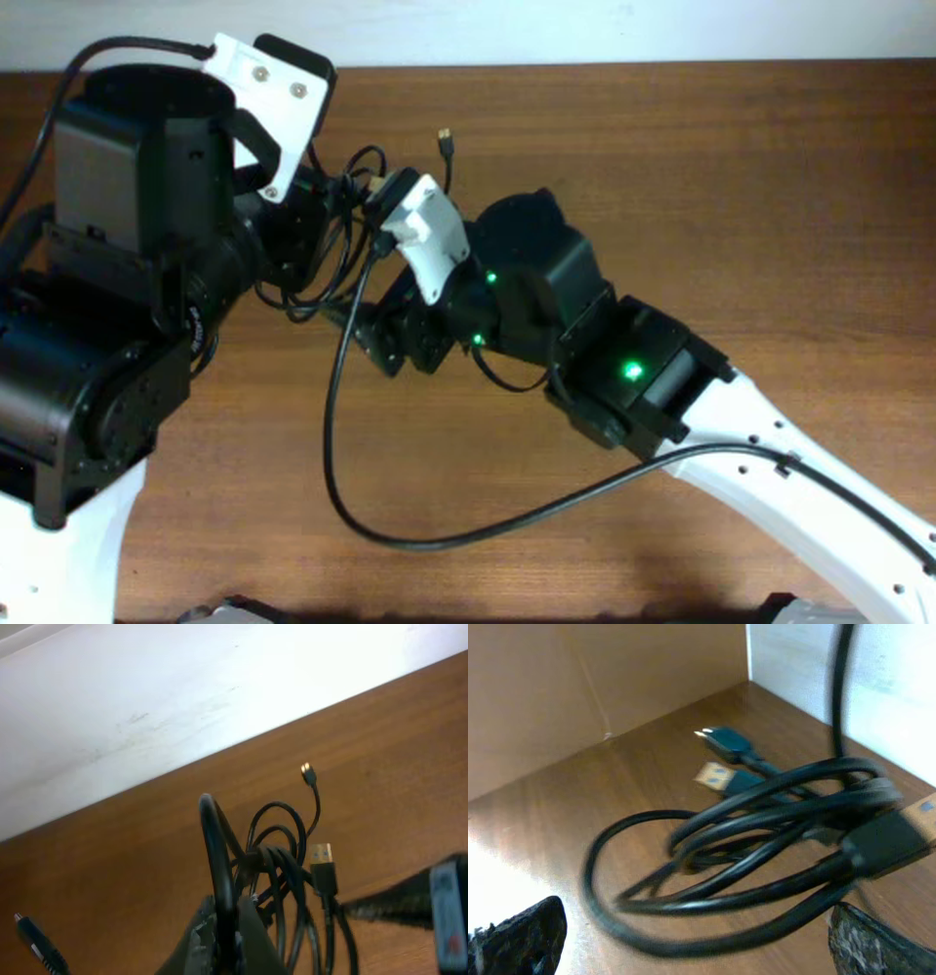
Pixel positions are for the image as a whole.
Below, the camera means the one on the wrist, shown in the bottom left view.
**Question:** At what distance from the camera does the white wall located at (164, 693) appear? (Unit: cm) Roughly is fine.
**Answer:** 57 centimetres.

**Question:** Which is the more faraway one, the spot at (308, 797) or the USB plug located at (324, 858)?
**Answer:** The spot at (308, 797).

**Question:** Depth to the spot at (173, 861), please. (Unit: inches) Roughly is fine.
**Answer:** 25 inches.

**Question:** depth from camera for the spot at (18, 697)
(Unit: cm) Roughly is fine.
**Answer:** 50 centimetres.

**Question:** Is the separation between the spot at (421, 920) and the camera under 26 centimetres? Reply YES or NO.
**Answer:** YES.

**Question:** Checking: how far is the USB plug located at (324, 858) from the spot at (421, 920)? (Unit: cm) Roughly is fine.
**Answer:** 6 centimetres.

